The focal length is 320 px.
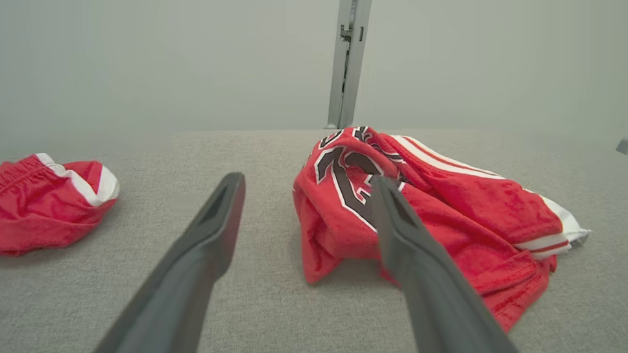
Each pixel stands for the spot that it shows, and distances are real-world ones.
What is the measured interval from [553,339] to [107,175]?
1.301 feet

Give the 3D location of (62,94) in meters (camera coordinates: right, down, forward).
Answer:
(-0.619, -0.202, 0.732)

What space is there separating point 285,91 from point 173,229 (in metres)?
0.614

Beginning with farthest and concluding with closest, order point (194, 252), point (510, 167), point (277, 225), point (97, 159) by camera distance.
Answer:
point (510, 167) → point (97, 159) → point (277, 225) → point (194, 252)

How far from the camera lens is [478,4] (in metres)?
0.797

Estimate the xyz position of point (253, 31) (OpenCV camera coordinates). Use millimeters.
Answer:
(-145, -349, 744)

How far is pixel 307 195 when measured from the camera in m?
0.234

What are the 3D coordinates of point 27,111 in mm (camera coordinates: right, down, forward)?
(-717, -164, 734)

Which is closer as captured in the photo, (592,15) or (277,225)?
(277,225)

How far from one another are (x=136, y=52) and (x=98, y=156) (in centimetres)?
44.0

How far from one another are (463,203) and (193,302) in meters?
0.259

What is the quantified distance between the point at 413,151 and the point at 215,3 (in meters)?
0.630

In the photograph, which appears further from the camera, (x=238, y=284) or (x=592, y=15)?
(x=592, y=15)

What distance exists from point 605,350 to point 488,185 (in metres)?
0.146

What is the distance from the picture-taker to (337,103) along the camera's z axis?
878 mm

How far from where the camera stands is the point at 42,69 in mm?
694

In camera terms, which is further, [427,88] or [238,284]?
[427,88]

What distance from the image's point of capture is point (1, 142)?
2.492 feet

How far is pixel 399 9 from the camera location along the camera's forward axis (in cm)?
77.4

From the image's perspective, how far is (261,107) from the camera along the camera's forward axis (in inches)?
33.19

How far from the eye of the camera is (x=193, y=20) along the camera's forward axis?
2.318 ft

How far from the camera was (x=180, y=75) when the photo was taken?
76.3 centimetres

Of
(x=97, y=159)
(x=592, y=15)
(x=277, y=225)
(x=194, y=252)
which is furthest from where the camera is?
(x=592, y=15)
